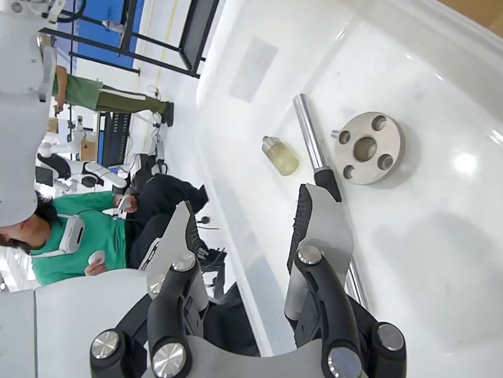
Is the list [the small cylinder at (281, 156), the round disc] already sorted by image x from largest to smallest, with x growing rightward? -> no
Which way would you flick the round disc, left or right from the camera's view, to widen its gap to the small cylinder at (281, 156)? -> right
